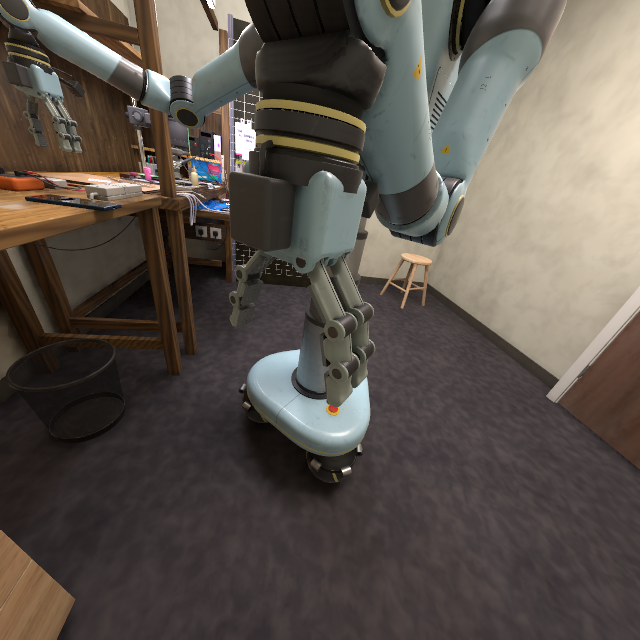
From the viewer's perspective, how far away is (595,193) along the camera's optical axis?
4.781 ft

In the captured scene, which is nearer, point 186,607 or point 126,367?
point 186,607

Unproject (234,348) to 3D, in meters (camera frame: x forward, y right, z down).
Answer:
(1.462, -0.508, 0.169)

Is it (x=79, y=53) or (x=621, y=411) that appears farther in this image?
(x=621, y=411)

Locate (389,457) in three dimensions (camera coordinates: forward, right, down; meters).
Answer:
(1.015, 0.287, 0.568)

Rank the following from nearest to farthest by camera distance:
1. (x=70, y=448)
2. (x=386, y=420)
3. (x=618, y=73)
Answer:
(x=70, y=448)
(x=386, y=420)
(x=618, y=73)

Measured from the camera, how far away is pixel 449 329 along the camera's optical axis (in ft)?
7.022

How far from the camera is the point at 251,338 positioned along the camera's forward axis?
5.165 feet

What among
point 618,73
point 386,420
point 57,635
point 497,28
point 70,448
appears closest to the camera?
point 497,28

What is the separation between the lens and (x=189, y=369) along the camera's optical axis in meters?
1.261

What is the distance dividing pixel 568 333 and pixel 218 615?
2.137 meters

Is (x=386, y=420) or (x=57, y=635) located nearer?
(x=57, y=635)

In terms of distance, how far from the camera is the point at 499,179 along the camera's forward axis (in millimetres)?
2090

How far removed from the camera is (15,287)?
920 millimetres

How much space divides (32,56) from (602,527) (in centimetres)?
215.2

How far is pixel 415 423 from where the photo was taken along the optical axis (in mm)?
1190

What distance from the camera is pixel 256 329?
5.484 ft

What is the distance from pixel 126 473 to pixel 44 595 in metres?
0.369

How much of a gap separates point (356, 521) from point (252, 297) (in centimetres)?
90.7

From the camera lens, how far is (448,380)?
1.520 meters

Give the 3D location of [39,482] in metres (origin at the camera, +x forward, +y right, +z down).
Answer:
(0.760, -0.867, 0.502)

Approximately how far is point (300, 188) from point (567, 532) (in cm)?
142.4

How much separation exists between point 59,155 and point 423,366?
2.189 meters
